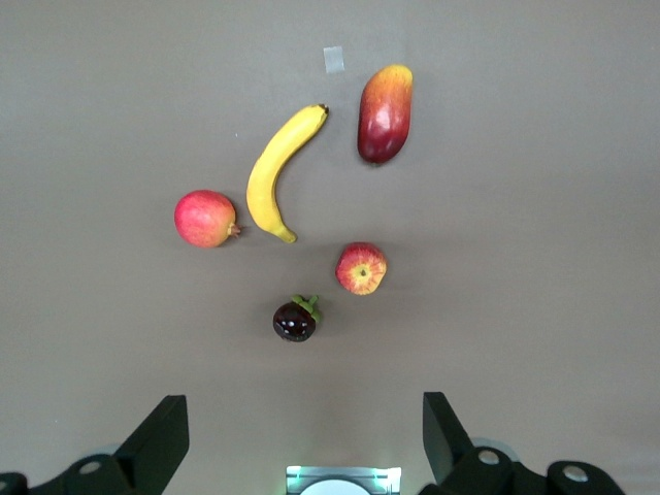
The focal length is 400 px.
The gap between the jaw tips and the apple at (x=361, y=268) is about 36.7 cm.
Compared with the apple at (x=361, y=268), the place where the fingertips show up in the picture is lower.
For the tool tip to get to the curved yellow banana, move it 3.1 cm to the left, 18.8 cm up and 36.1 cm forward.
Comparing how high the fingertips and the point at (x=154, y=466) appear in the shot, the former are higher.
